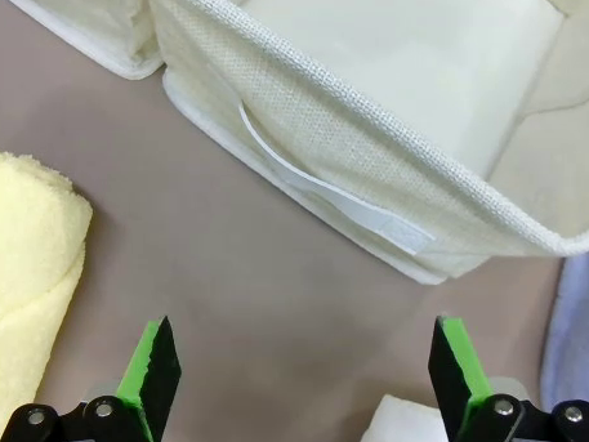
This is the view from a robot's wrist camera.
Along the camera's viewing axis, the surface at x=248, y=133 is 9 inches out.
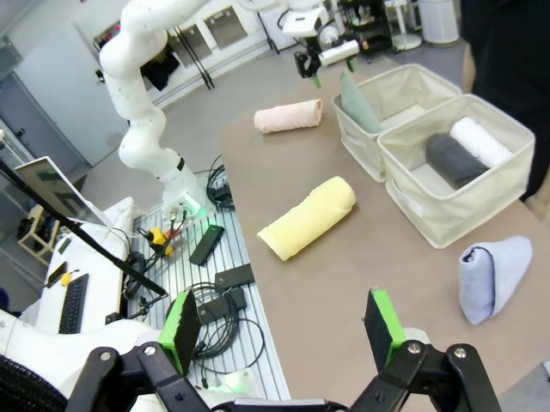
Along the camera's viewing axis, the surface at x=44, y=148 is 133 inches out.
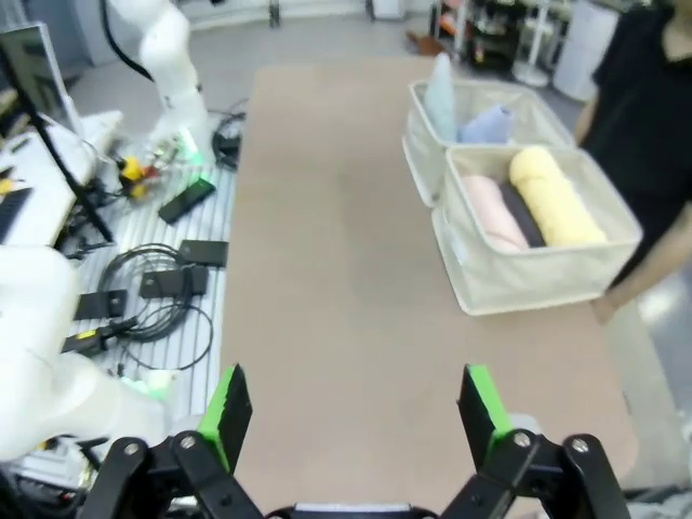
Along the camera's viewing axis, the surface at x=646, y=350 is 56 inches out.
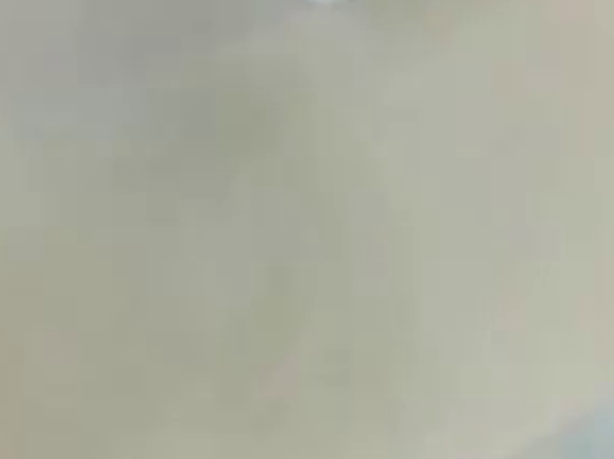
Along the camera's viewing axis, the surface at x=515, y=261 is 18 inches out.
